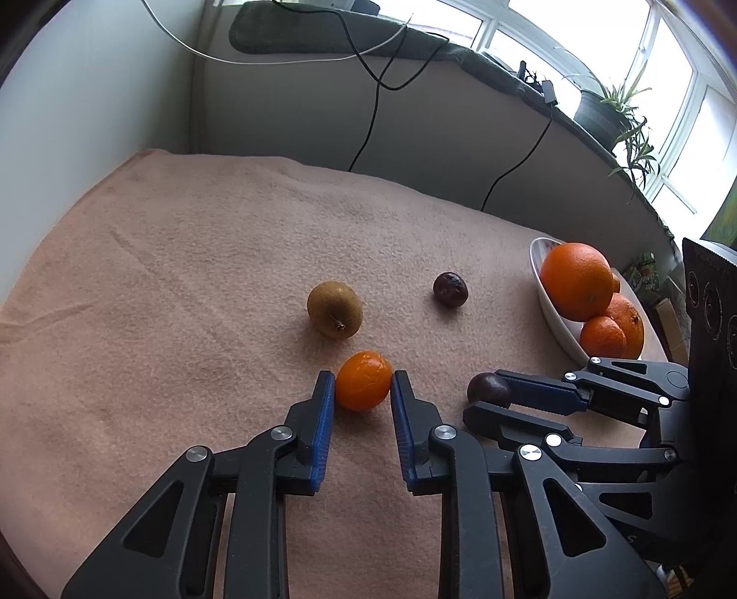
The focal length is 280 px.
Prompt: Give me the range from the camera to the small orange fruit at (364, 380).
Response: Somewhere near 11.7 centimeters.

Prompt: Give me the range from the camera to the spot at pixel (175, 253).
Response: Somewhere near 14.8 centimeters.

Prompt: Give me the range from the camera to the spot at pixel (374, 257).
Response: Somewhere near 19.2 centimeters.

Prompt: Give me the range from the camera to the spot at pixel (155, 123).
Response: Somewhere near 21.7 centimeters.

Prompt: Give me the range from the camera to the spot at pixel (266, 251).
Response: Somewhere near 17.0 centimeters.

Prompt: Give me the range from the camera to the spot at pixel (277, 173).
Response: Somewhere near 22.9 centimeters.

